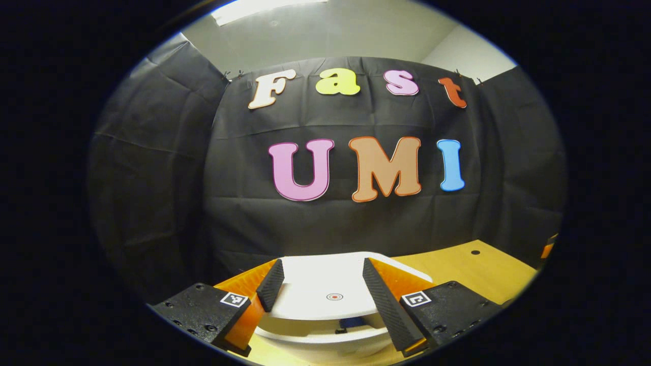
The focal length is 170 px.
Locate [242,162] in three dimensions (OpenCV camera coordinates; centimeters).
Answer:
(-41.4, -12.5, 72.8)

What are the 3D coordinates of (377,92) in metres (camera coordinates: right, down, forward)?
(0.256, -0.517, 0.641)

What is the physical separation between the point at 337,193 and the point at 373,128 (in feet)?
1.179

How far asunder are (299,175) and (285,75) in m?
0.669

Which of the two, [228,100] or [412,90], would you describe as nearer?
[412,90]

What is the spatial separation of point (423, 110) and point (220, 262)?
1.455 meters

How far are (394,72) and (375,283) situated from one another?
1.001 m

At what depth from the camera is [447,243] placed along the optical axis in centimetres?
61.5

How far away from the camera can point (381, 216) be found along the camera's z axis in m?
0.666

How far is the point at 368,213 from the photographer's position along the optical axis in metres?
0.669

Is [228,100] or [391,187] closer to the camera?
[391,187]

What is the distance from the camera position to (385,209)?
66.3 centimetres

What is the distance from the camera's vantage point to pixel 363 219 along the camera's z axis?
2.205 feet

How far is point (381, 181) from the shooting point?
0.652 metres

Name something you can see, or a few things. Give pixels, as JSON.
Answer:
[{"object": "white lid", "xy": [325, 292]}, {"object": "bin", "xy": [325, 335]}]

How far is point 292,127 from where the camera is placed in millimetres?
693

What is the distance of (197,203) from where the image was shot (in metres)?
0.610
